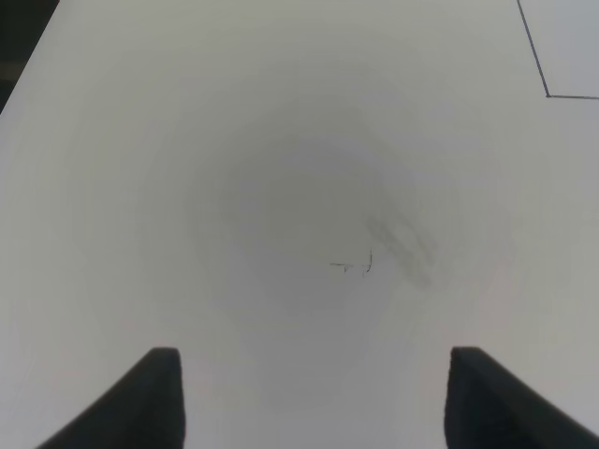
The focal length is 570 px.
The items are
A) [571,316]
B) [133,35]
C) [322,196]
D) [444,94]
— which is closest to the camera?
[571,316]

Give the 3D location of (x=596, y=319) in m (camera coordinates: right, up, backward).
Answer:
(0.193, -0.063, -0.371)

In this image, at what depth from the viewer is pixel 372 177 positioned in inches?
17.32

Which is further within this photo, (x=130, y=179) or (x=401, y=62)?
(x=401, y=62)

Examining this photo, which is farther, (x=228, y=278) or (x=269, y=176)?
(x=269, y=176)

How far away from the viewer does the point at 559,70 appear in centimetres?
49.9

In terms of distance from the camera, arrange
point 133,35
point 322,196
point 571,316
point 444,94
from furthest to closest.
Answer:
point 133,35 → point 444,94 → point 322,196 → point 571,316

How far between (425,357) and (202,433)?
0.470ft

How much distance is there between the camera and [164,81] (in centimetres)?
50.4

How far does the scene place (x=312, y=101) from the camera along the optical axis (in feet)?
1.60

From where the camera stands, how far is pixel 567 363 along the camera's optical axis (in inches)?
14.00

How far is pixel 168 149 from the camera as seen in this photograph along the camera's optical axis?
0.46 metres

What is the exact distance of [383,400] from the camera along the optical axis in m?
0.34

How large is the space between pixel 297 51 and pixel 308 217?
0.18 metres

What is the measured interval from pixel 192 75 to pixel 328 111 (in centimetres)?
12.9

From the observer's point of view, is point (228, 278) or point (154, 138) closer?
point (228, 278)

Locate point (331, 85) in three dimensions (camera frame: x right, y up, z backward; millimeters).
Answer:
(29, 118, -497)

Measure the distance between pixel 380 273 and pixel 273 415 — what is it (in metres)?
0.12

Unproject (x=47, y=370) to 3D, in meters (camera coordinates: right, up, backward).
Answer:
(-0.157, -0.094, -0.360)

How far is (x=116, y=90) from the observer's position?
1.637ft

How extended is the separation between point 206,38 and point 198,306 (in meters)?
0.28

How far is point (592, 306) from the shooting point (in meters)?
0.38

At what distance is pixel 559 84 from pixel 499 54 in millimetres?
58
